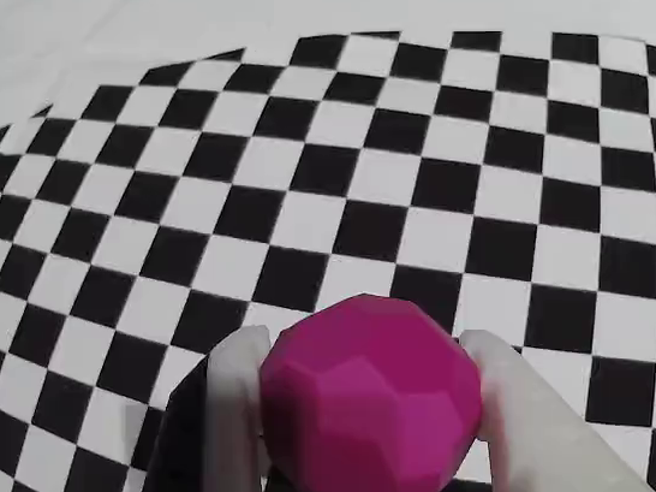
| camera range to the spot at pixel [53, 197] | 22.9 centimeters |
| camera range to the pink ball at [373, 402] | 9.2 centimeters |
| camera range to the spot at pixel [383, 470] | 9.2 centimeters |
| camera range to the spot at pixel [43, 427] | 17.9 centimeters |
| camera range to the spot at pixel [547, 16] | 24.7 centimeters |
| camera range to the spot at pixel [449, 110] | 22.5 centimeters |
